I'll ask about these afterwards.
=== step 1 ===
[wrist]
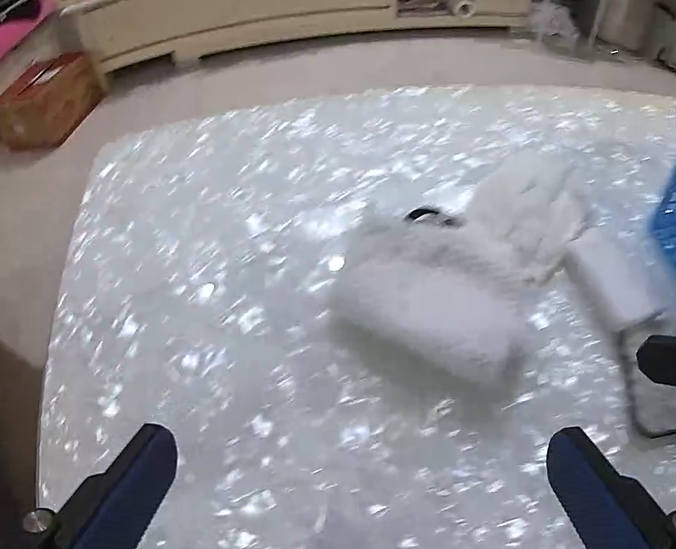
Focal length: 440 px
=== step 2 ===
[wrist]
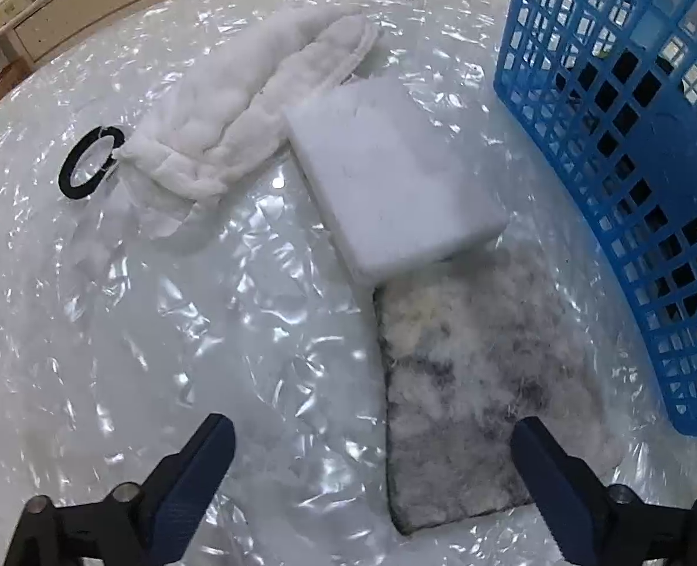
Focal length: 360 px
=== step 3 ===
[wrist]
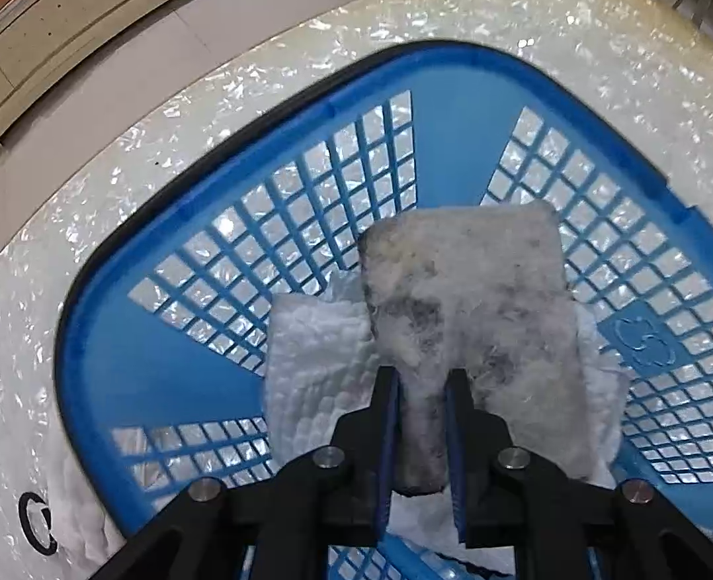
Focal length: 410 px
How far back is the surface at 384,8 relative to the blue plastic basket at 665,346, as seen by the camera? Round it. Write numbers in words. nineteen centimetres
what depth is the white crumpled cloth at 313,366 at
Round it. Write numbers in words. twelve centimetres
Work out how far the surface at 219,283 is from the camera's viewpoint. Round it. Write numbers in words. thirteen centimetres
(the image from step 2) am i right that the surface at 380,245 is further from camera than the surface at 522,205 no
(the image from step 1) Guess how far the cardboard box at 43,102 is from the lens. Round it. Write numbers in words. one hundred six centimetres
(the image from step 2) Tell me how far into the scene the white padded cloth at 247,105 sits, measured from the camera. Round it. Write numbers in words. fourteen centimetres
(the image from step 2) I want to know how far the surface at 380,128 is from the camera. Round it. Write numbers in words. thirteen centimetres
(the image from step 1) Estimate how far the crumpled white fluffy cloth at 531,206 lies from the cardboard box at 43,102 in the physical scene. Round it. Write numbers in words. one hundred thirty-eight centimetres
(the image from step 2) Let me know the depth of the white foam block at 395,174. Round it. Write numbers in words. twelve centimetres
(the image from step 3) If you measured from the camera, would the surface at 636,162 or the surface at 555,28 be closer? the surface at 636,162
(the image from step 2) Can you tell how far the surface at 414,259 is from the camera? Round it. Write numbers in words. eleven centimetres
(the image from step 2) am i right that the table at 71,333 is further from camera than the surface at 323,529 yes
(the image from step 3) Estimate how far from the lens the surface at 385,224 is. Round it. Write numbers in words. twelve centimetres
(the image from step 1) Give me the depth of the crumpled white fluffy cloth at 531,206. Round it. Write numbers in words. thirty-three centimetres
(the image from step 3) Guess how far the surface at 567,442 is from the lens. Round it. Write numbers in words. ten centimetres
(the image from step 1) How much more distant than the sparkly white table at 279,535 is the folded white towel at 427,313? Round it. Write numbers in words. four centimetres
